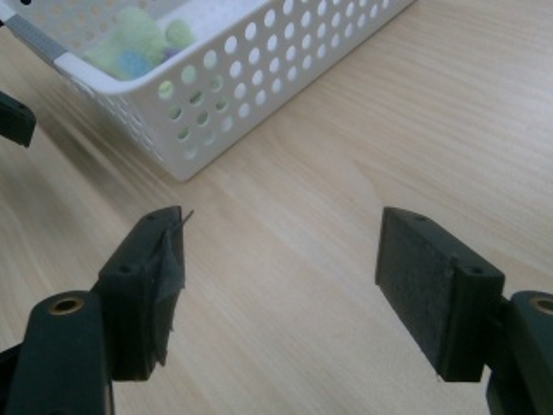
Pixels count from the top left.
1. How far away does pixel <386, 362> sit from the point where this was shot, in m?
0.169
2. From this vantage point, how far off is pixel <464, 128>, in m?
0.238
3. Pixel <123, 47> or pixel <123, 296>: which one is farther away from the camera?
pixel <123, 47>
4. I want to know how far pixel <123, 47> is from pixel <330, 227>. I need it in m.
0.185
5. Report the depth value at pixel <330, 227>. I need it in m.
0.210
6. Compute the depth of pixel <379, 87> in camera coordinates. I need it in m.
0.268
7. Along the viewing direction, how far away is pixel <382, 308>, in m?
0.182
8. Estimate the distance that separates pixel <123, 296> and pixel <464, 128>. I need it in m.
0.233
